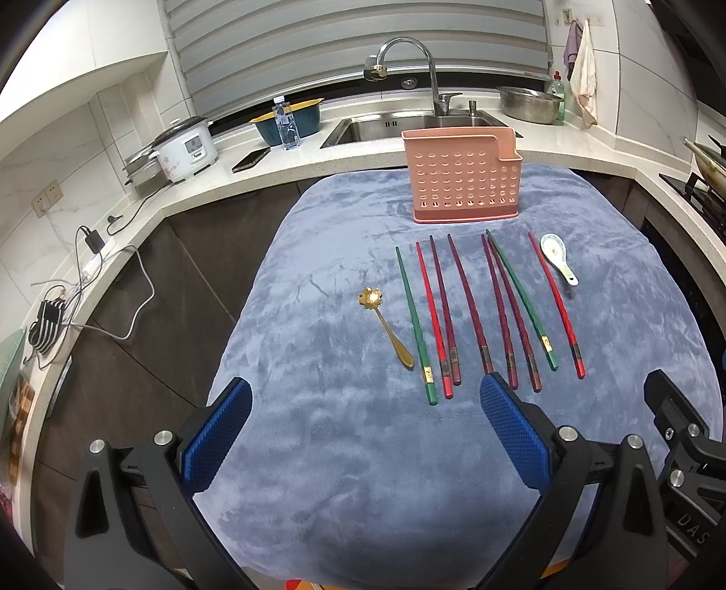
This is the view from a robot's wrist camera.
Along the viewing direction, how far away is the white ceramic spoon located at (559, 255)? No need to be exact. 0.32 meters
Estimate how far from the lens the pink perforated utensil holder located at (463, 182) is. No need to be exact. 0.38 meters
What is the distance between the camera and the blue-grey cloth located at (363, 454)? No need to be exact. 0.22 meters
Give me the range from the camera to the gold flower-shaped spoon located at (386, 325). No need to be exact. 0.31 meters
